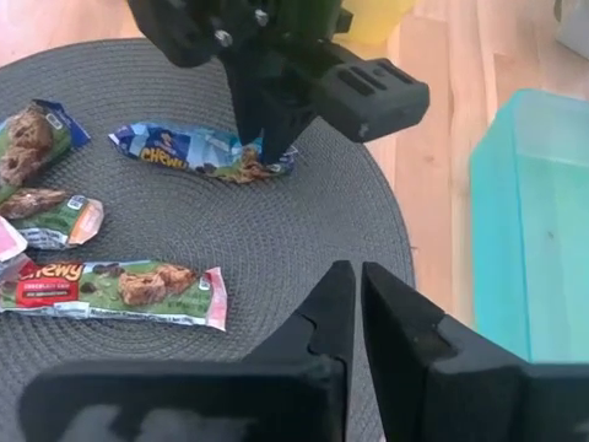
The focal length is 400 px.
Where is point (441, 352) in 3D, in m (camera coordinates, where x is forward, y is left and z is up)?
(0.060, -0.023, -0.021)

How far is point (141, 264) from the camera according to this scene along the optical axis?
0.820 feet

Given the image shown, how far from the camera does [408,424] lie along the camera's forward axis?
2.69 inches

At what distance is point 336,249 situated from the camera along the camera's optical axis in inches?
11.13

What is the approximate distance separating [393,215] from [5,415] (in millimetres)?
272

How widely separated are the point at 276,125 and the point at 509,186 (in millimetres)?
156

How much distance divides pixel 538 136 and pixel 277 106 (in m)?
0.218

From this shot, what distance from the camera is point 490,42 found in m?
0.366

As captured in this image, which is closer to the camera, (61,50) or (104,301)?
(104,301)

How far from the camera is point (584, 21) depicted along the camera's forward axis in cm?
33.2

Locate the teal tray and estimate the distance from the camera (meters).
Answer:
[577,246], 0.303 meters

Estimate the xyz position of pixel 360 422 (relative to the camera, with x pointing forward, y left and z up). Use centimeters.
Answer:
(24.7, -4.2, -12.9)

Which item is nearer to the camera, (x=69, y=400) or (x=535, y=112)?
(x=69, y=400)

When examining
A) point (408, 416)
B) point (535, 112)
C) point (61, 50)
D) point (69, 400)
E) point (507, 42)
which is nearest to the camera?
point (69, 400)

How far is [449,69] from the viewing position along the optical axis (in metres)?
0.349

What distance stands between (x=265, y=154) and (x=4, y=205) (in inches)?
6.28

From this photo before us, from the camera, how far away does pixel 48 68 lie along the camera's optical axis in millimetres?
307

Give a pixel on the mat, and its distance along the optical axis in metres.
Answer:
(192, 219), 0.280 metres

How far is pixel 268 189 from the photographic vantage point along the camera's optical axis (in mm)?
293
